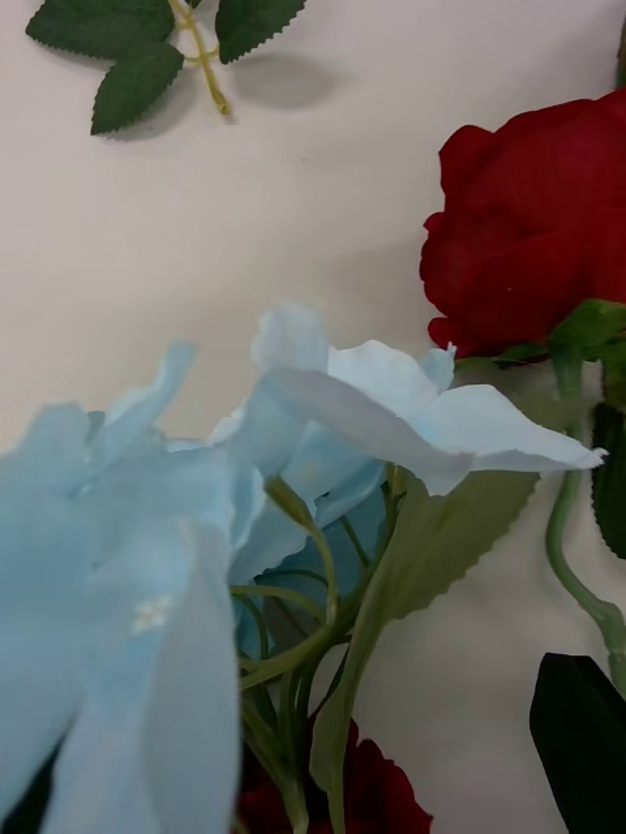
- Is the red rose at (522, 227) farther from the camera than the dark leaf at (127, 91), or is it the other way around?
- The dark leaf, by depth.
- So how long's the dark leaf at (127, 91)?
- I'd guess 44 millimeters.
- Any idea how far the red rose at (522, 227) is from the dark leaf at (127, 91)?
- It comes to 164 millimeters.
